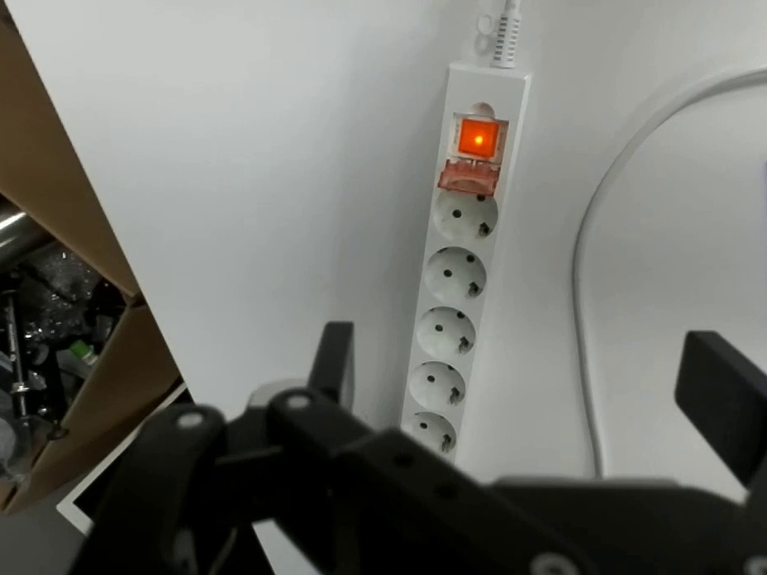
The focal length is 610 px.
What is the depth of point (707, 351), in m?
0.146
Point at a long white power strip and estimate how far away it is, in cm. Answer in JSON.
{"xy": [485, 109], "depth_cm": 34.2}
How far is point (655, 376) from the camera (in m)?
0.421
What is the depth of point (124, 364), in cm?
93.1
